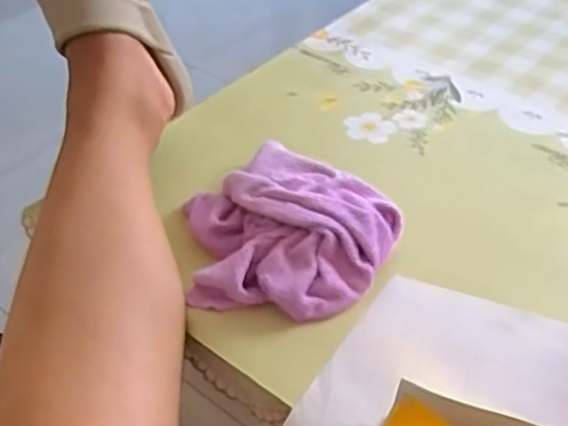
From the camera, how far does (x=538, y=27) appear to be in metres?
0.939

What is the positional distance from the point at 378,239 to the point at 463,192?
5.58 inches

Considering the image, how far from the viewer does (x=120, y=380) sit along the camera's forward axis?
49.4 cm

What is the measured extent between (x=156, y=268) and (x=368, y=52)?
47.1 centimetres

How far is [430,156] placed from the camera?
0.750 meters

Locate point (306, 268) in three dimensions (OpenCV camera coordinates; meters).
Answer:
(0.018, 0.046, 0.588)

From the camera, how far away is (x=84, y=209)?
582 millimetres

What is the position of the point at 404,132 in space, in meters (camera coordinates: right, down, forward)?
(0.131, -0.087, 0.781)

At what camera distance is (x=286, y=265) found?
58.8 centimetres

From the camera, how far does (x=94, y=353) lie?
1.659ft

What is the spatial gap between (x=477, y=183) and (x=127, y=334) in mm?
381

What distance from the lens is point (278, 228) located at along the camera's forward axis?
1.970 feet

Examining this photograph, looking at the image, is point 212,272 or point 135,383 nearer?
point 135,383

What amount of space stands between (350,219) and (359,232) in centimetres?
1.4

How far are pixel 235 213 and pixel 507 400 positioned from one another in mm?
277

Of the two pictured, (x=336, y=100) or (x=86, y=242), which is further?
(x=336, y=100)

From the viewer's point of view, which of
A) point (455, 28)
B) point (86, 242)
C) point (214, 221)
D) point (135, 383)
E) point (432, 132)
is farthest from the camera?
point (455, 28)

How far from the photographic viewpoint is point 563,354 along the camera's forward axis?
0.550 m

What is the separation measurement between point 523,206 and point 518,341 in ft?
0.555

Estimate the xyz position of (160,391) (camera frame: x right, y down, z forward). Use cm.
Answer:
(-9.0, 13.1, 51.8)

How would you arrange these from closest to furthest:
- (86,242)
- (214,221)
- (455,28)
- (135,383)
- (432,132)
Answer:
(135,383), (86,242), (214,221), (432,132), (455,28)

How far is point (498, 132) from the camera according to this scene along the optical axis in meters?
0.774

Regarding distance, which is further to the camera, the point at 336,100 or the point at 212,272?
the point at 336,100
